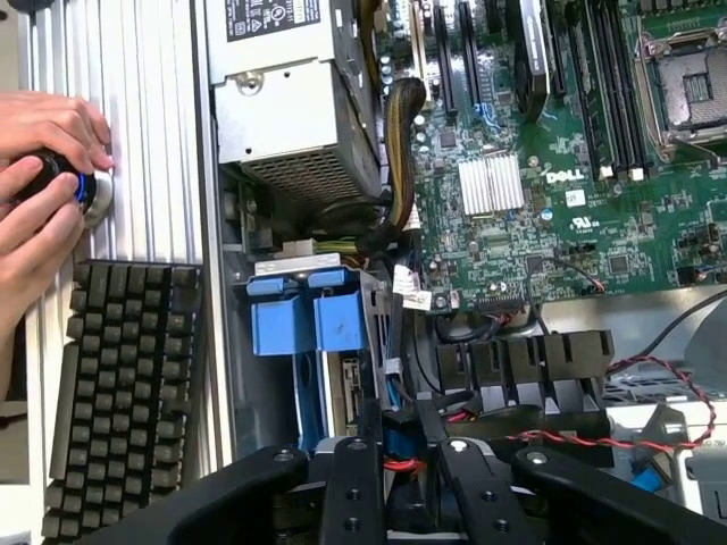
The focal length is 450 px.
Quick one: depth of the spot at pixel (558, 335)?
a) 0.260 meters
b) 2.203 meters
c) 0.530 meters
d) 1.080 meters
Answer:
a
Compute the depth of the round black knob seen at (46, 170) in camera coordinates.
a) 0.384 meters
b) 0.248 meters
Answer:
a
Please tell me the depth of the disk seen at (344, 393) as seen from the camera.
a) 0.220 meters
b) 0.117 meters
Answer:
a
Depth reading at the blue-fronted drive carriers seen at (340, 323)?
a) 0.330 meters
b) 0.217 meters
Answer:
b
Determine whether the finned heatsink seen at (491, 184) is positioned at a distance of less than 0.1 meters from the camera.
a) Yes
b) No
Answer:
b
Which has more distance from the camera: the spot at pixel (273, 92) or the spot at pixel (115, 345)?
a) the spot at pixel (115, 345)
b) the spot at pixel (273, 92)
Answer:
a
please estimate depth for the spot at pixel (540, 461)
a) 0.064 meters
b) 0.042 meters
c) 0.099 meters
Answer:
c
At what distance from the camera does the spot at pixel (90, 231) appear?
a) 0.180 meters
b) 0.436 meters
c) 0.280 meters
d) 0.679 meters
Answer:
b
